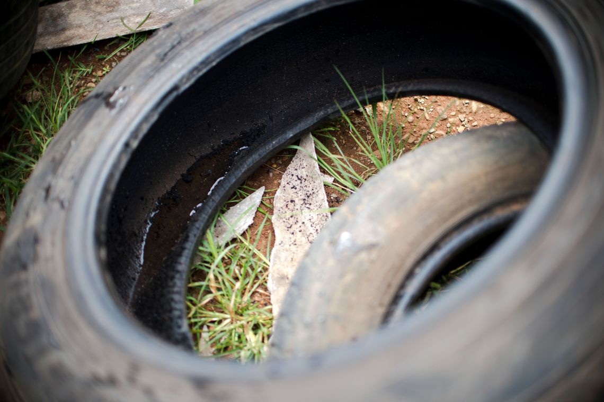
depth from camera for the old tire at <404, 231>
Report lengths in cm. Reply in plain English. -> That's 97.1 cm.
